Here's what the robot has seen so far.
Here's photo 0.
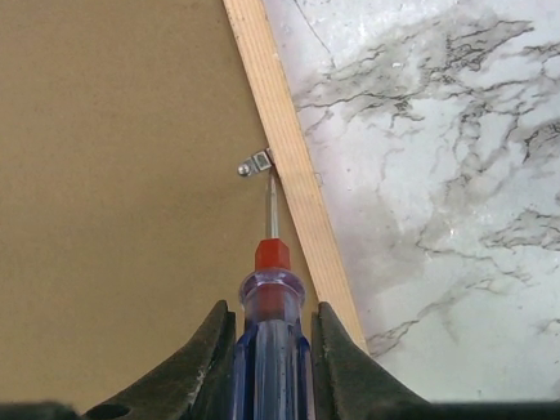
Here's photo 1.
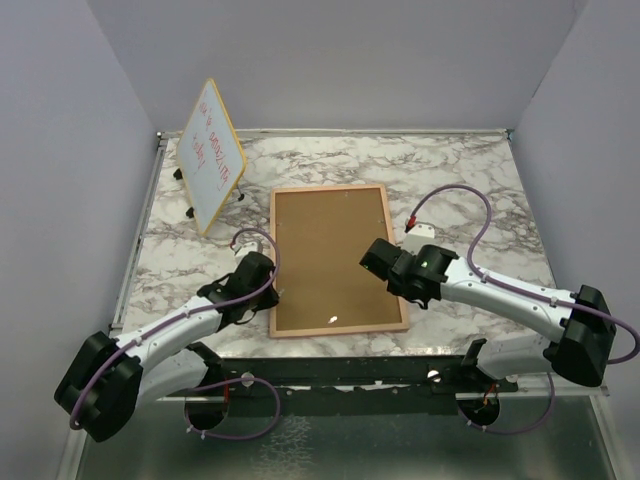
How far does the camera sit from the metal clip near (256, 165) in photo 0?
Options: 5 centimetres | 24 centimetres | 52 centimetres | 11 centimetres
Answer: 24 centimetres
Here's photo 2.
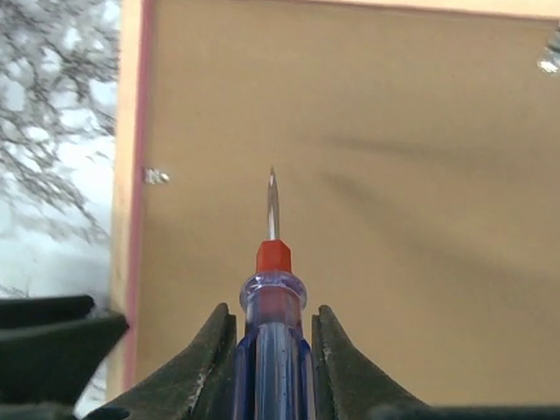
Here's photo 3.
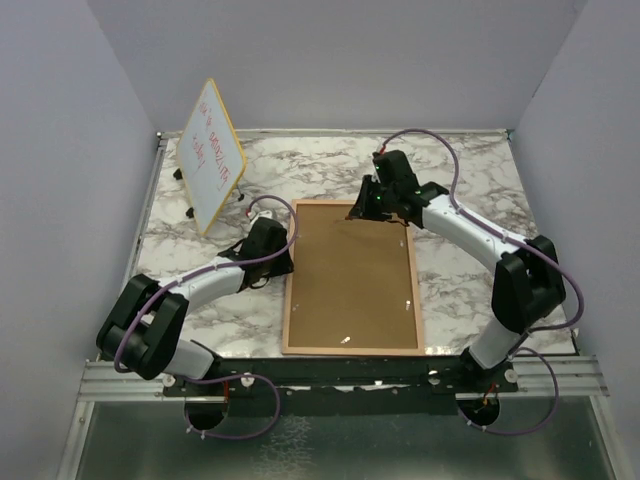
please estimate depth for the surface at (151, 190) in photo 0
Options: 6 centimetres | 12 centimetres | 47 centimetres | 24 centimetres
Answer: 24 centimetres
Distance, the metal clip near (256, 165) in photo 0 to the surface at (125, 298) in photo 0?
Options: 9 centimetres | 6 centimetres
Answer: 9 centimetres
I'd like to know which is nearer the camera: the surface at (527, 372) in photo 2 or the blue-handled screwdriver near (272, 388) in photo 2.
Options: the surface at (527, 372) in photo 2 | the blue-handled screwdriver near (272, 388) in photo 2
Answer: the blue-handled screwdriver near (272, 388) in photo 2
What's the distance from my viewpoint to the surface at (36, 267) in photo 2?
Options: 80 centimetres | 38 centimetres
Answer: 38 centimetres
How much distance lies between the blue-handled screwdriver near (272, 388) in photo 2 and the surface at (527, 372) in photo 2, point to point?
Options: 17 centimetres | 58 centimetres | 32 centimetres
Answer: 17 centimetres
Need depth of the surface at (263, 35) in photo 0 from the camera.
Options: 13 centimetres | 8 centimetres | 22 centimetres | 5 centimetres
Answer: 22 centimetres
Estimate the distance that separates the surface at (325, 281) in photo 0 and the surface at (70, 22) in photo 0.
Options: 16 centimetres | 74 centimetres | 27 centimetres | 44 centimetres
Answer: 16 centimetres
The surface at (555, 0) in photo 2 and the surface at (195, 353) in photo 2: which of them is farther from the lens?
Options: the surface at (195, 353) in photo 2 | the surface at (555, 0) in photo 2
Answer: the surface at (555, 0) in photo 2
